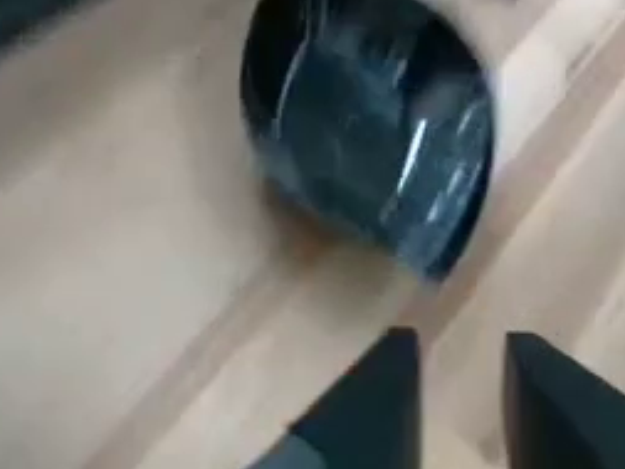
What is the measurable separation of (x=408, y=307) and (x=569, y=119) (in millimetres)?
106

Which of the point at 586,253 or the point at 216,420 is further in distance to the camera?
the point at 586,253

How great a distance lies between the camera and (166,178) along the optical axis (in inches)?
8.39

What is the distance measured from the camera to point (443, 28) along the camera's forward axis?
0.779 feet

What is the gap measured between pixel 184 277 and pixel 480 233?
0.10 meters

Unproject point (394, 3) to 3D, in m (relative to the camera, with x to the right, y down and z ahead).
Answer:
(0.024, -0.068, 0.233)

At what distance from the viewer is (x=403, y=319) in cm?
23.5

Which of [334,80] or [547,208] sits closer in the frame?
[334,80]

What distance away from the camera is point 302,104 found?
0.21 metres

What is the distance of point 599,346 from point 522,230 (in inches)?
1.93

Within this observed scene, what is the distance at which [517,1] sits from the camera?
0.953 ft

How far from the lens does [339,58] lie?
0.728 feet

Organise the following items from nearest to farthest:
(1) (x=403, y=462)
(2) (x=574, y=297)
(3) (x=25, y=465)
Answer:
(1) (x=403, y=462) < (3) (x=25, y=465) < (2) (x=574, y=297)

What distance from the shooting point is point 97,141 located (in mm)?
208

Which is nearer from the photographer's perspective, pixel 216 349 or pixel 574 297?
pixel 216 349

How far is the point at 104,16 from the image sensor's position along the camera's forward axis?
0.22 meters

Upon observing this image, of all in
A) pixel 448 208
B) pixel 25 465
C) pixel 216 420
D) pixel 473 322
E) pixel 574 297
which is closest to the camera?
pixel 25 465

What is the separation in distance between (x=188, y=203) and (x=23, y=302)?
0.05m

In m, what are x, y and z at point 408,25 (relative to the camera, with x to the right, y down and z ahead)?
(0.029, -0.061, 0.234)

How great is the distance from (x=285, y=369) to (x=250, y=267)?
0.03 m

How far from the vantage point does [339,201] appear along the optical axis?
0.21 m

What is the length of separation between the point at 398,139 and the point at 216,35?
0.06m

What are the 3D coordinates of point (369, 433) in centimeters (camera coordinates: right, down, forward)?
(0.5, 1.8, 7.3)
